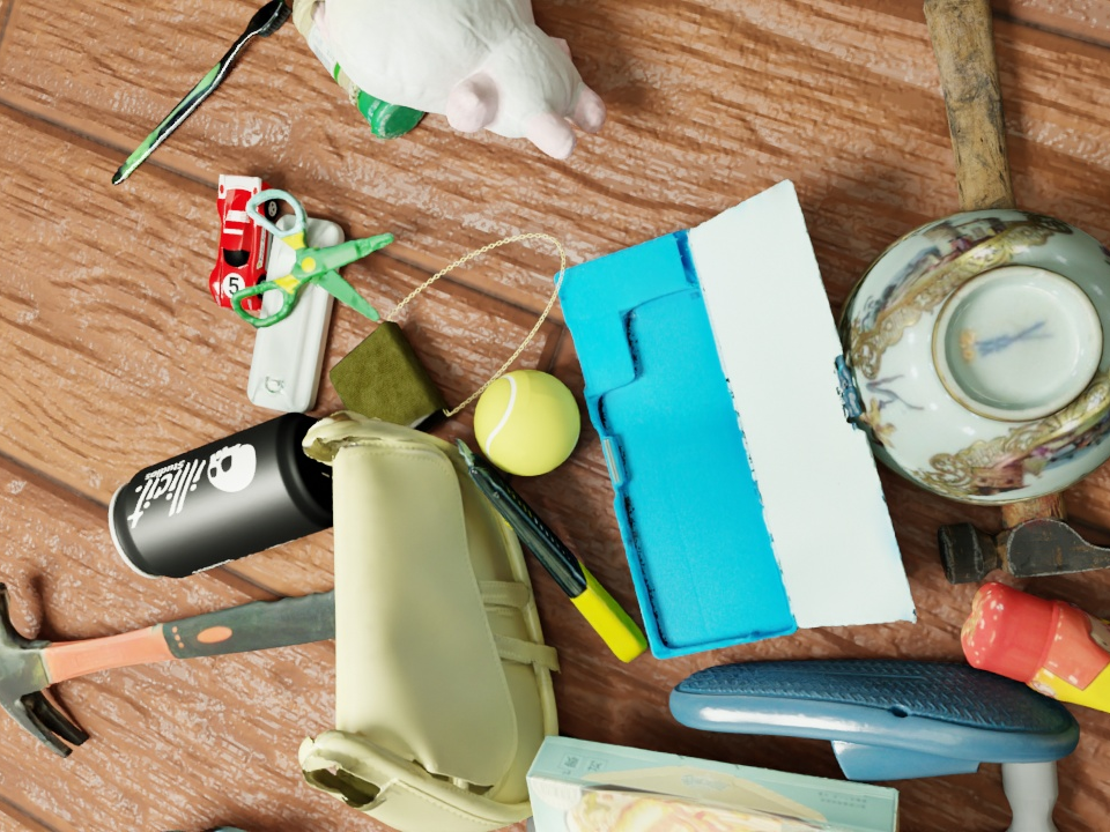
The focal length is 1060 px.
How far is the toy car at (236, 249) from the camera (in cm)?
73.5
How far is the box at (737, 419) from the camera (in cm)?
61.4
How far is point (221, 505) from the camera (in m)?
0.67
